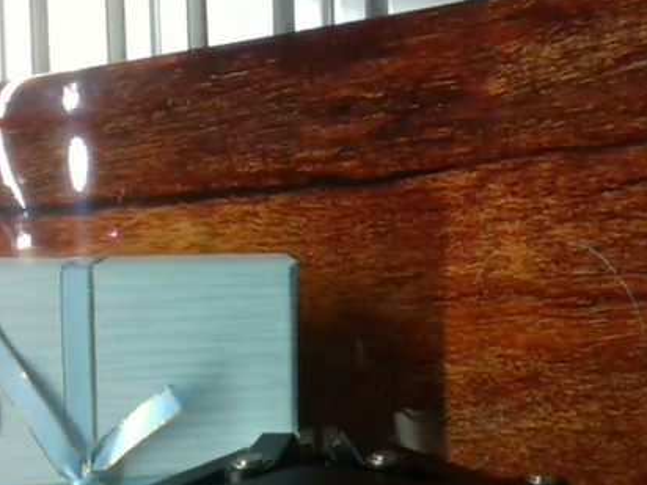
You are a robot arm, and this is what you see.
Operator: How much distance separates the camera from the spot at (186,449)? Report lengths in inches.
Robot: 8.2 in
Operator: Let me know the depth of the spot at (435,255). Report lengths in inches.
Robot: 11.2 in
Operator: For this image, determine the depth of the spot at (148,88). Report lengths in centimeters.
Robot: 31.7 cm
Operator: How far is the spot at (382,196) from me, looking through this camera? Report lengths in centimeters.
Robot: 29.0 cm
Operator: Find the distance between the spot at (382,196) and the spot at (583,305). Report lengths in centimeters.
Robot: 8.9 cm
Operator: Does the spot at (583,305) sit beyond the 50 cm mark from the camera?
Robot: no
